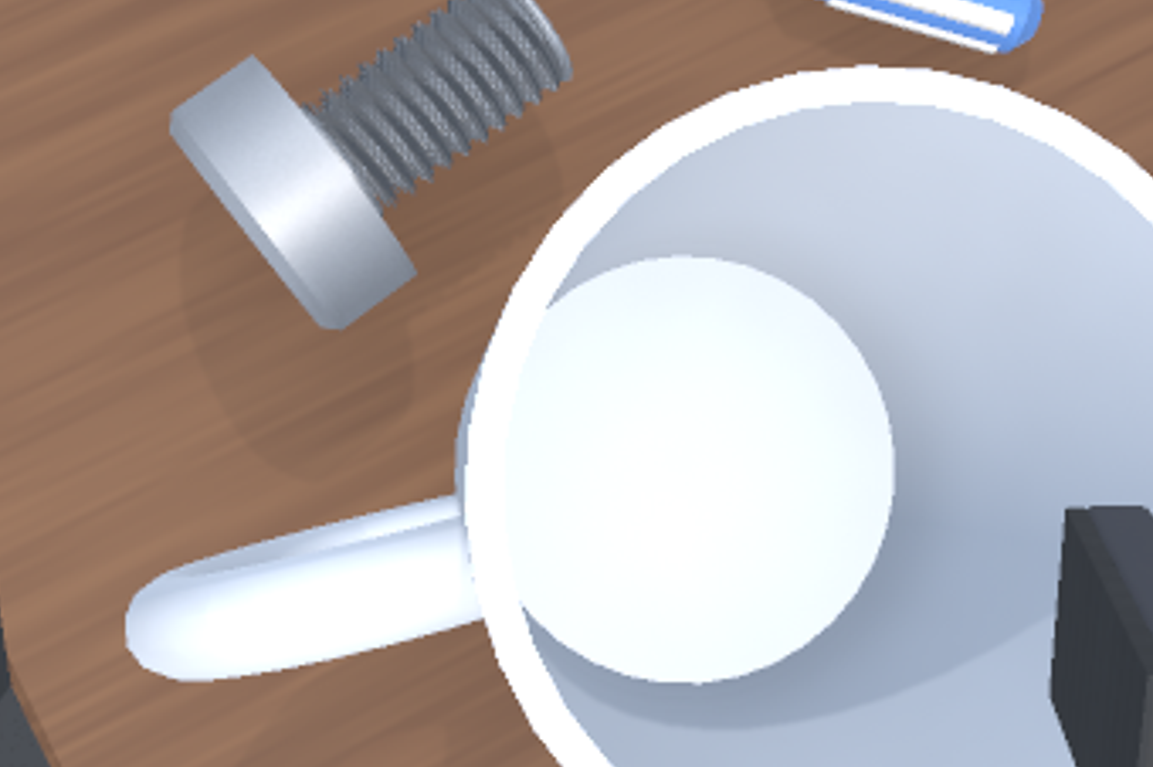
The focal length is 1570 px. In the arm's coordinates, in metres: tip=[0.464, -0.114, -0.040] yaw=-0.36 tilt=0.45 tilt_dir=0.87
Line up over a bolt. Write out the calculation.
Bolt: at (371, 137)
Going straight down, the gripper lands at: (507, 567)
Gap right in the image: about -0.016 m
Gap up in the image: about 0.053 m
Image right, in the arm's axes = (cos(yaw), sin(yaw)) = (cos(-0.36), sin(-0.36)) = (0.936, -0.352)
Image up, in the arm's axes = (-sin(yaw), cos(yaw)) = (0.352, 0.936)
Move = gap right * image right + gap up * image up = -0.016 * (0.936, -0.352) + 0.053 * (0.352, 0.936) = (0.004, 0.055) m
Goal = tip + move = (0.464, -0.114) + (0.004, 0.055) = (0.468, -0.059) m
Length of the move = sqrt(0.004^2 + 0.055^2) = 0.055 m
Lined up before the move (within 0.02 m)? 0.055 >= 0.02, so no
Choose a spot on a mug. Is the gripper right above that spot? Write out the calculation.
Mug: at (812, 487)
Going straight down, the gripper lands at: (507, 567)
Gap right in the image: about 0.050 m
Gap up in the image: about 0.005 m
Image right, in the arm's axes = (cos(yaw), sin(yaw)) = (cos(-0.36), sin(-0.36)) = (0.936, -0.352)
Image up, in the arm's axes = (-sin(yaw), cos(yaw)) = (0.352, 0.936)
Move = gap right * image right + gap up * image up = 0.050 * (0.936, -0.352) + 0.005 * (0.352, 0.936) = (0.049, -0.013) m
Goal = tip + move = (0.464, -0.114) + (0.049, -0.013) = (0.513, -0.127) m
Length of the move = sqrt(0.049^2 + (-0.013)^2) = 0.051 m
Lined up (within 0.02 m)? 0.051 >= 0.02, so no
